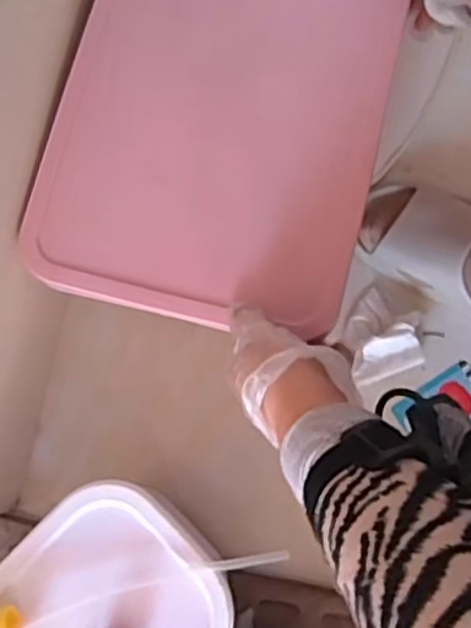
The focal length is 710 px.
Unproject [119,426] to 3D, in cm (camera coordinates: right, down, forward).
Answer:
(-11.3, 10.6, 72.7)

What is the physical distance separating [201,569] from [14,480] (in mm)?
241

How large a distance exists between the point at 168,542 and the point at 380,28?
0.468 meters

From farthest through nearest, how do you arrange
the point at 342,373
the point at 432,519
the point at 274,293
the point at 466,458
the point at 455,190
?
the point at 455,190 → the point at 274,293 → the point at 342,373 → the point at 466,458 → the point at 432,519

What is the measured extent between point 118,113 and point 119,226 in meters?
0.103

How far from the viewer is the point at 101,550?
569 mm

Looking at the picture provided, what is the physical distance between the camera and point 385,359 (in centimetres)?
69.9

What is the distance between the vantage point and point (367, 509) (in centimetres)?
34.8

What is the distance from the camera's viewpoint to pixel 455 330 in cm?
70.9

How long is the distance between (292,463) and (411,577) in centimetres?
12.1

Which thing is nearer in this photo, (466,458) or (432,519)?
(432,519)

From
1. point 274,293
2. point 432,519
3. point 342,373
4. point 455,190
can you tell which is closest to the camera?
point 432,519

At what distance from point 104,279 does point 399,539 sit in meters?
0.333

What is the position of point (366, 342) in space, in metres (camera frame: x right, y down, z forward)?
(0.128, 0.025, 0.696)

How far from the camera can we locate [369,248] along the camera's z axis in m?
0.702

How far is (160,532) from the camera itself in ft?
1.865

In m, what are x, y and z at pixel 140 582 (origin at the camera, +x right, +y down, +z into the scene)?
(-0.069, 0.194, 0.560)

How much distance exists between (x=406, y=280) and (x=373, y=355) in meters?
0.082

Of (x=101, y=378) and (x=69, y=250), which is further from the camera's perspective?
(x=101, y=378)

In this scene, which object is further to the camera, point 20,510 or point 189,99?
point 20,510

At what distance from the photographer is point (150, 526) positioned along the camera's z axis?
569 mm

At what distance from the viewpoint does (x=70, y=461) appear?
723mm

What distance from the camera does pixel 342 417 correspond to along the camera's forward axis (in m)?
0.411
